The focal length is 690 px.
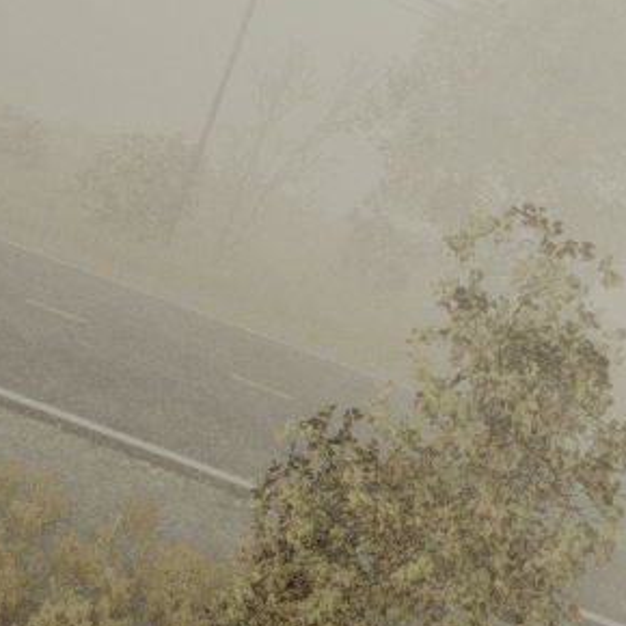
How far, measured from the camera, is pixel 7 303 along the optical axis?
16.6 meters

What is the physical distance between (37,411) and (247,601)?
6.87m

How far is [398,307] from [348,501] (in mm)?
20961

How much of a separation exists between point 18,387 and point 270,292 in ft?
36.0

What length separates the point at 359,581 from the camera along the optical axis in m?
7.27

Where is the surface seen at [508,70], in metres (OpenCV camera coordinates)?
(6.60, -8.20, 21.62)

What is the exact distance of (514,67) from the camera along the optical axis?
19983 mm

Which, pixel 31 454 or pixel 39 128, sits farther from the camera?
pixel 39 128

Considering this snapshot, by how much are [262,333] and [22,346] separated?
693 cm

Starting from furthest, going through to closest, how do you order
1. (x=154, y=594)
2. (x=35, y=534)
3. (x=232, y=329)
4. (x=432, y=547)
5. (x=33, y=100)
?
(x=33, y=100) > (x=232, y=329) > (x=35, y=534) > (x=154, y=594) > (x=432, y=547)

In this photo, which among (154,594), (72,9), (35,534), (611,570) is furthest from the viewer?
(72,9)

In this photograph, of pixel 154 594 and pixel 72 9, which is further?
pixel 72 9

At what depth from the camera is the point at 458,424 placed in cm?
885

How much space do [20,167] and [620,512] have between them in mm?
27948

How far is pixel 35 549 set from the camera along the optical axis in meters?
10.4

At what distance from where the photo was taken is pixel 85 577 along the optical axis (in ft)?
33.4

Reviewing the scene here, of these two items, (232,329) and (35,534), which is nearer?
(35,534)

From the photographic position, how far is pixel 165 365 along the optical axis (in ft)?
52.4

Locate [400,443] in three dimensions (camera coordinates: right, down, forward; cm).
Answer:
(89, 119, 696)

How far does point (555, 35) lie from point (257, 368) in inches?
502

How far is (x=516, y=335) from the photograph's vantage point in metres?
8.54
